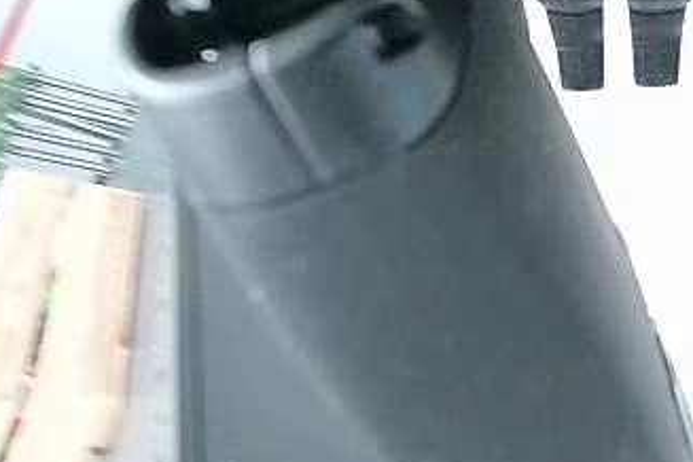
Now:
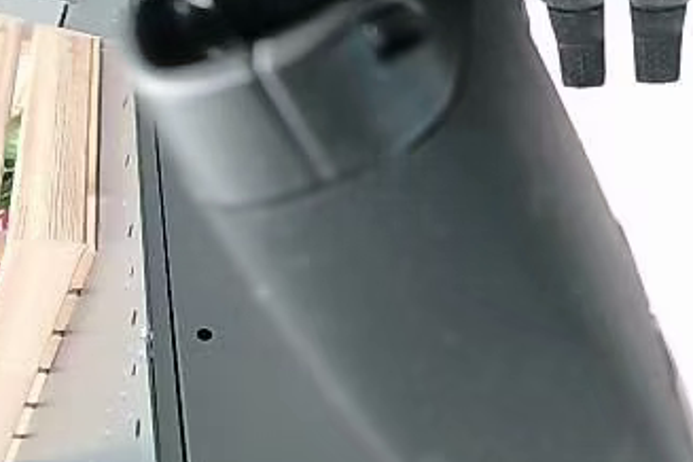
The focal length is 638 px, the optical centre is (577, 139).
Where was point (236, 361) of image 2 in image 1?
out of view
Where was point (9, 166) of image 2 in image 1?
[42, 320]
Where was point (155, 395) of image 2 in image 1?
out of view
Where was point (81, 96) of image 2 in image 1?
[118, 250]
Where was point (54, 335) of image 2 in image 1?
out of view
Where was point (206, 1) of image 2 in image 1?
on the gripper
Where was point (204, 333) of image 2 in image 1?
out of view
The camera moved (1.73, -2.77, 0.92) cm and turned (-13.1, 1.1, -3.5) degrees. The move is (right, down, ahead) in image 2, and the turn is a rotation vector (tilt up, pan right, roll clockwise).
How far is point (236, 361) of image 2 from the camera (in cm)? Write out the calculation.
Match in image 1: out of view, so can't triangulate
Depth by eye ≈ 50.9 cm
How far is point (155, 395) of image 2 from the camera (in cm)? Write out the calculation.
Match in image 1: out of view, so can't triangulate
Depth by eye ≈ 45.5 cm
